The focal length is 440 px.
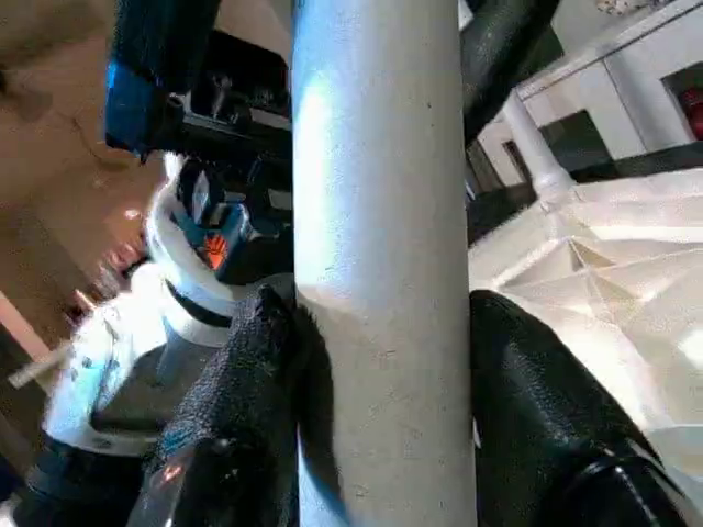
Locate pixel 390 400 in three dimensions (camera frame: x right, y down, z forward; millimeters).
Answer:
(8, 27, 87)

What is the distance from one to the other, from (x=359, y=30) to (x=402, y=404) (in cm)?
8.0

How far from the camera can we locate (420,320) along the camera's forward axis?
89 mm

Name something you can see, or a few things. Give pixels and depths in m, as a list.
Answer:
- tube (378,275): 0.089 m

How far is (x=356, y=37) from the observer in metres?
0.09

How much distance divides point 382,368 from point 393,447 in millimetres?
16

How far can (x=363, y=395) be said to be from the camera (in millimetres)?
88

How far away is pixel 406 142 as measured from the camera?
0.301 ft

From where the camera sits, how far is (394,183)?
3.57 inches

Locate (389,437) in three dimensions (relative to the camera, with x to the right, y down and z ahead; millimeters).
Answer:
(7, 34, 86)

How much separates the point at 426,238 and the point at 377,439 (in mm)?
42

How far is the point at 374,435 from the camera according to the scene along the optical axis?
8.7cm

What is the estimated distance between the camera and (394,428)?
8.6cm

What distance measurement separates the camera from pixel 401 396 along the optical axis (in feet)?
0.28

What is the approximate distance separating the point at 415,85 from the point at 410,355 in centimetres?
5.7
